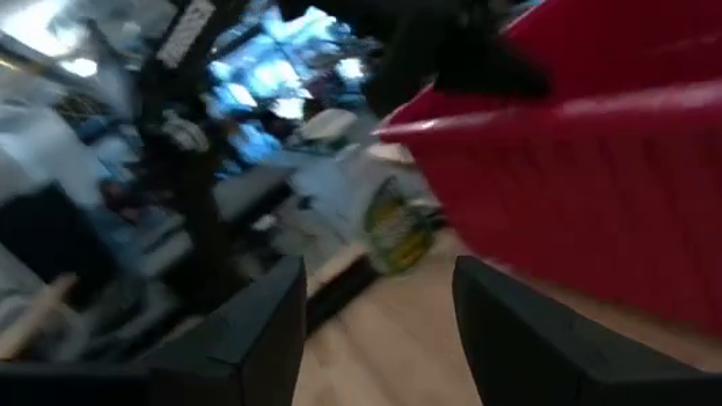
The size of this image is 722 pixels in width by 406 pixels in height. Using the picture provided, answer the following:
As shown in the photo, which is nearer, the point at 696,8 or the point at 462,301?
the point at 462,301

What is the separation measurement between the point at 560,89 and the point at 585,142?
430 mm

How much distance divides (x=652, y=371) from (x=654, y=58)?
72.1 centimetres

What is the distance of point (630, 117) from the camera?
238mm

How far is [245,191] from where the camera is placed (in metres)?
1.201

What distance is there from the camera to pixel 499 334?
0.082 metres

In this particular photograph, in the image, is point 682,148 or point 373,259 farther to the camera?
point 373,259

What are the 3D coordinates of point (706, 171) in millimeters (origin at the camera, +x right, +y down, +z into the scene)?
(174, -16, 228)

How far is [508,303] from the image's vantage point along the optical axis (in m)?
0.079

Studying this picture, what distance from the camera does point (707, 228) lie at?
0.828 feet

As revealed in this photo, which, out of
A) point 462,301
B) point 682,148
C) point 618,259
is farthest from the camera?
point 618,259

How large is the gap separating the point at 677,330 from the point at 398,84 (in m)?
0.326

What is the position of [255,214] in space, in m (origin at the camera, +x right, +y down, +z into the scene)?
(-0.273, 0.029, 1.115)

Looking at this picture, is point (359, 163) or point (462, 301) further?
point (359, 163)

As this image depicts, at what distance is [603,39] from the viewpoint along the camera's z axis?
0.657 metres

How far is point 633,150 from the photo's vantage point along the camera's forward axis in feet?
0.829

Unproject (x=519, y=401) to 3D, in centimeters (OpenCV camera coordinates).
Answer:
(2.7, 3.4, 7.6)

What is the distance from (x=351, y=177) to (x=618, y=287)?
1.239ft

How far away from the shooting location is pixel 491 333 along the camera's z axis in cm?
8.5

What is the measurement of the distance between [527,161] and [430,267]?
0.371 metres

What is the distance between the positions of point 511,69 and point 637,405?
0.937 ft

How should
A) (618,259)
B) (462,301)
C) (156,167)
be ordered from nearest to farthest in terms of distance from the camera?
1. (462,301)
2. (618,259)
3. (156,167)

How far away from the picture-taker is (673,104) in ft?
0.726
